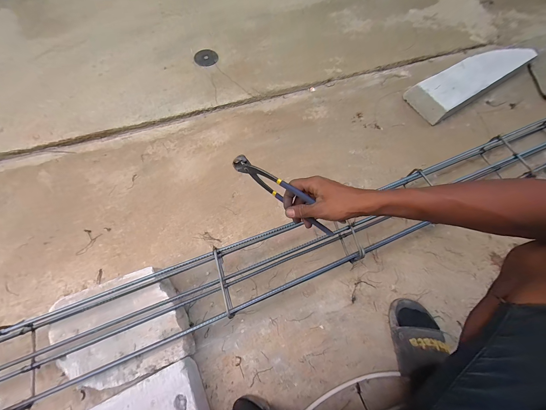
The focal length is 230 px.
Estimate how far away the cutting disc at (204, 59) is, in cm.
90.2
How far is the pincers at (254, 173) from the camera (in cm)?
40.6
